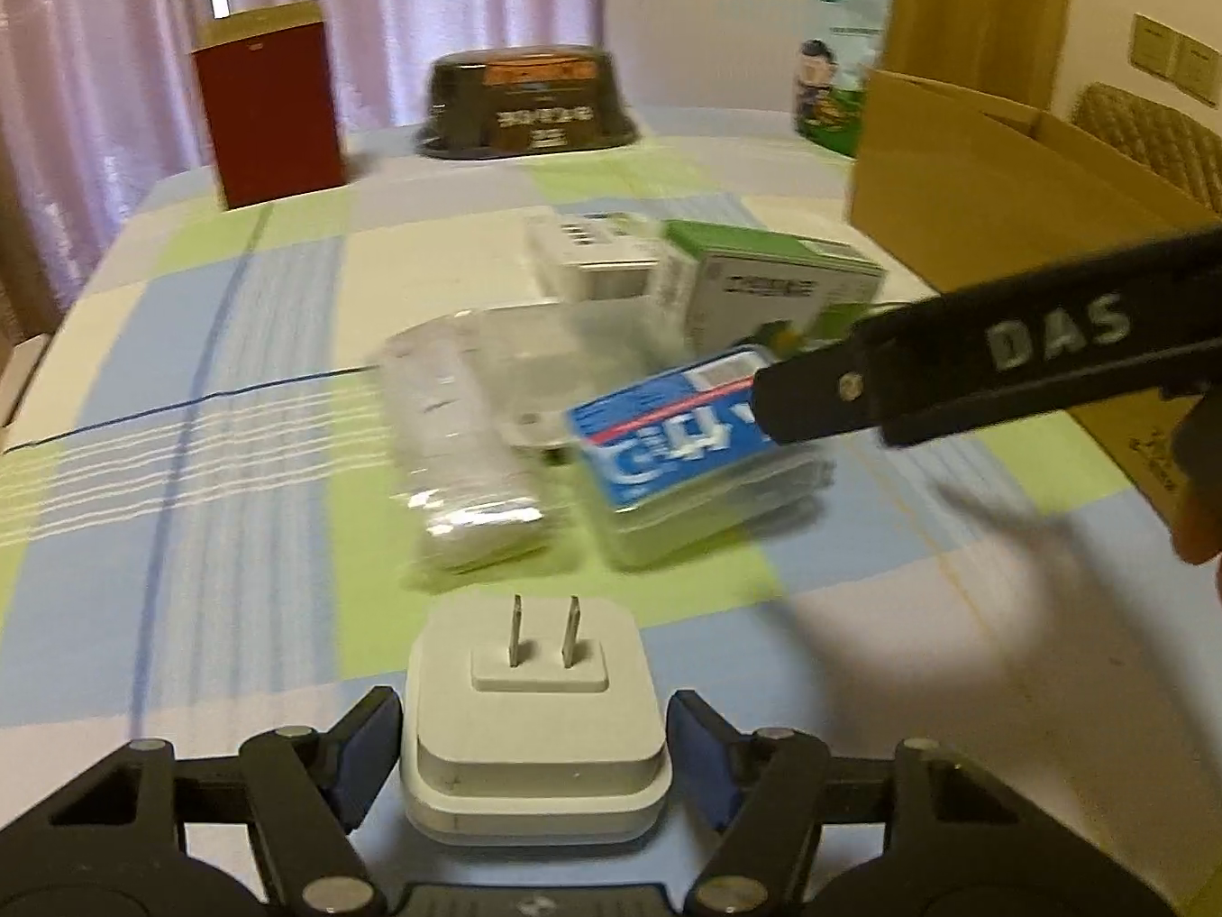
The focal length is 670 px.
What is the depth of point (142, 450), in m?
0.28
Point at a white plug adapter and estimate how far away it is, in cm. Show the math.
Location: (533, 718)
Endpoints: (405, 717), (664, 717)
Size in the image = 664 − 405 = 259 px
True size ≈ 5.4 cm
Depth = focal length × true size ÷ size in the image = 670 × 5.4 ÷ 259 = 14.0 cm
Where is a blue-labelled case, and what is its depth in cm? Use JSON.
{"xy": [688, 449], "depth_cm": 20.8}
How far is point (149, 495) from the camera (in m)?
0.26
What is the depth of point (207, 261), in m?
0.40
